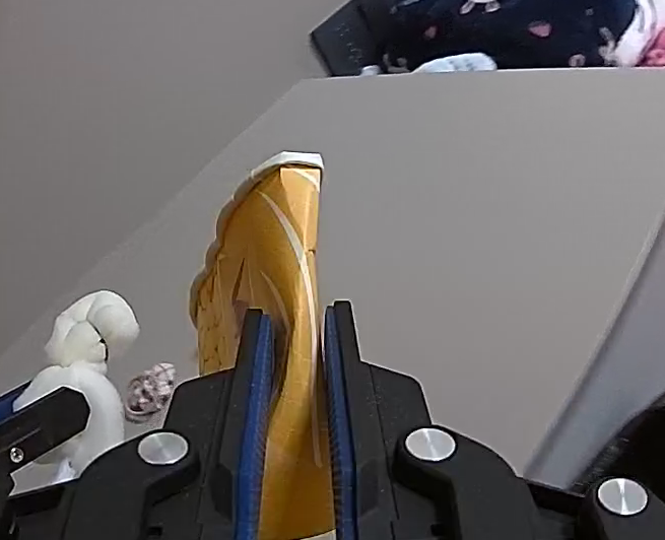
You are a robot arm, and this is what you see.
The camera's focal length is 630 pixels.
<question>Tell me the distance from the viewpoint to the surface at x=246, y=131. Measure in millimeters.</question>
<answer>About 697 mm.</answer>
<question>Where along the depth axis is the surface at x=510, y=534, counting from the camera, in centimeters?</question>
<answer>About 6.4 cm.</answer>
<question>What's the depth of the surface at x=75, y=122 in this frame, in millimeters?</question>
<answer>About 575 mm.</answer>
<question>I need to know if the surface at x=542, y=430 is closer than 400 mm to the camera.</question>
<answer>Yes.</answer>
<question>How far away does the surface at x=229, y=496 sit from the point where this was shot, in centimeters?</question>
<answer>About 7.4 cm.</answer>
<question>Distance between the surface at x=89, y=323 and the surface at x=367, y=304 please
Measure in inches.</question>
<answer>About 7.4 in.</answer>
